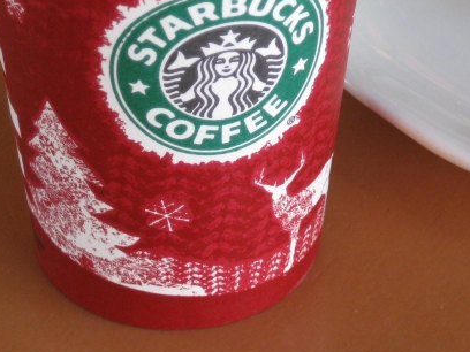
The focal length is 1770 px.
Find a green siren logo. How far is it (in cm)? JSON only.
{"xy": [218, 63], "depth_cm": 33.3}
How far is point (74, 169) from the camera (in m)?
0.352
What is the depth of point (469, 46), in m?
0.472
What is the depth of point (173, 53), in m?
0.328
